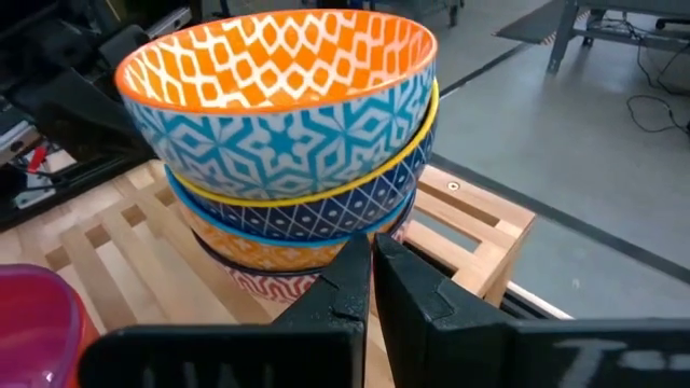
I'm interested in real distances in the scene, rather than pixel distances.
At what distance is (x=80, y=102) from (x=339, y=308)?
0.19 m

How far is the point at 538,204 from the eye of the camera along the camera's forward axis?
1.58 meters

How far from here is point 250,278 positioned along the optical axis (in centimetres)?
13.7

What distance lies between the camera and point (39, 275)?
168 millimetres

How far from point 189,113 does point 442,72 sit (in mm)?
2785

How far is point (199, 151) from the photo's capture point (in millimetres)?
95

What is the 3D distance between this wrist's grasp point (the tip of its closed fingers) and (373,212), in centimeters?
1.5

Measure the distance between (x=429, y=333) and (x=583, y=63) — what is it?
311.6 cm

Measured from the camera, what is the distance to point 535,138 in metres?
1.93

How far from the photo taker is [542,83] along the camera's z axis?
2345mm

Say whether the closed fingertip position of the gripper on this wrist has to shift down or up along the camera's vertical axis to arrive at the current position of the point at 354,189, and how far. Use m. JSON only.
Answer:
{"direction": "up", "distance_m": 0.020}

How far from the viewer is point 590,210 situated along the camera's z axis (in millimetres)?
1523

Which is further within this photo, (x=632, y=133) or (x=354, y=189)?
(x=632, y=133)

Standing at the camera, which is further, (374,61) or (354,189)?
(374,61)

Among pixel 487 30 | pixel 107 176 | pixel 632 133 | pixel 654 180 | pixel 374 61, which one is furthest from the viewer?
pixel 487 30

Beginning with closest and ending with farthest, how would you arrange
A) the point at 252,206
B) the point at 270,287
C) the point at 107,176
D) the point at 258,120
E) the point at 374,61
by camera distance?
1. the point at 258,120
2. the point at 252,206
3. the point at 270,287
4. the point at 374,61
5. the point at 107,176

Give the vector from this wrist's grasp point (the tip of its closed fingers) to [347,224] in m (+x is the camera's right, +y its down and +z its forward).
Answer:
(-0.009, -0.008, 0.008)

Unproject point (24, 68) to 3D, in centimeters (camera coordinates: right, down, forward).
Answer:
(-16.2, -6.3, 17.8)

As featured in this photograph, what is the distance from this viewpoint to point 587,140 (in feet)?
6.13

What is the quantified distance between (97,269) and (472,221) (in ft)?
0.81

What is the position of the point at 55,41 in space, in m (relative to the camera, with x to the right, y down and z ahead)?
(-0.150, -0.079, 0.181)

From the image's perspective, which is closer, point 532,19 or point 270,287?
point 270,287

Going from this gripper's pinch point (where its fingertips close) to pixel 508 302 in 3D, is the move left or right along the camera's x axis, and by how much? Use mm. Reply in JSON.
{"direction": "right", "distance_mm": 148}

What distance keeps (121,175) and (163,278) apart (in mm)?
485

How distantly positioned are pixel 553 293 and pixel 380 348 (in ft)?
4.41

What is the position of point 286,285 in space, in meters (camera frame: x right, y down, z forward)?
(-0.022, 0.035, 0.134)

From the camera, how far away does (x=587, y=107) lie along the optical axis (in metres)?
2.09
